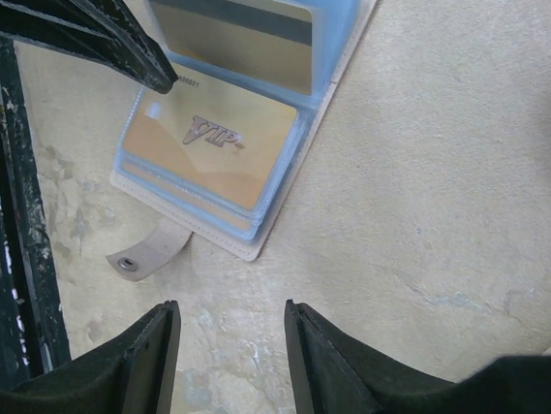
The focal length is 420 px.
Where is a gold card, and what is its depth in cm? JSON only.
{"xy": [208, 130], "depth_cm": 21.9}
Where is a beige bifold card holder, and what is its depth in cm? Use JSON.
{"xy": [257, 36], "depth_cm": 19.2}
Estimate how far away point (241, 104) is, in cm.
21.6
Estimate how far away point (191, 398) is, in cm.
24.6
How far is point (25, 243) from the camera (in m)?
0.292
